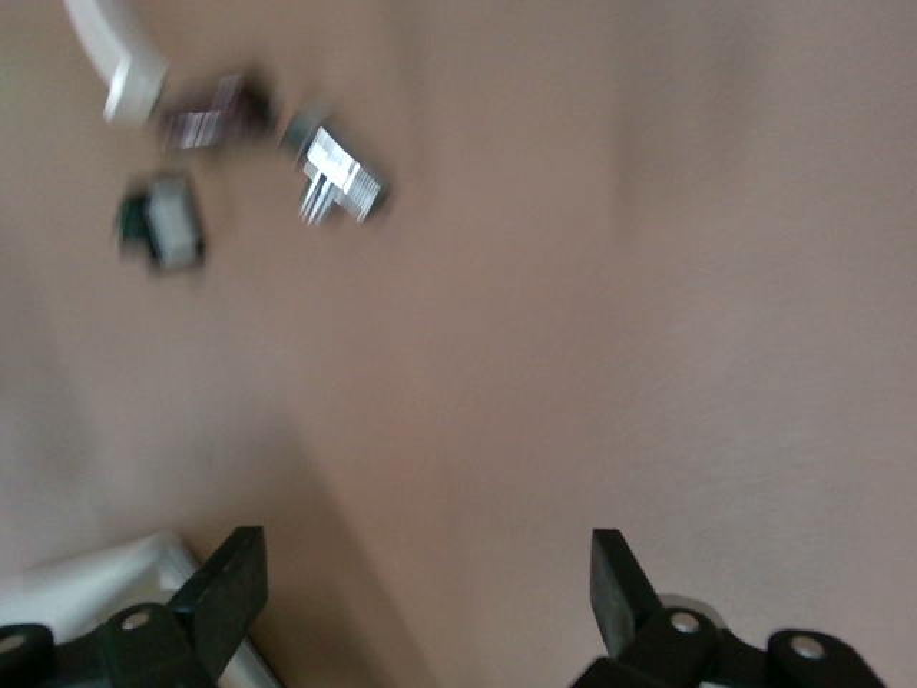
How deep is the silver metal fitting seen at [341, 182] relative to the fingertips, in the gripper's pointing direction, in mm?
Estimated 135 mm.
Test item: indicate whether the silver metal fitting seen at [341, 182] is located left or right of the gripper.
I'm going with left.
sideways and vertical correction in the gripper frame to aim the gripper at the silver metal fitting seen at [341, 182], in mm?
Go 53 mm left and 138 mm up.
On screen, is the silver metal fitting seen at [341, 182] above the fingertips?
Yes.
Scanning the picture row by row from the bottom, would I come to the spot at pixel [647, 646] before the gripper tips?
Yes.
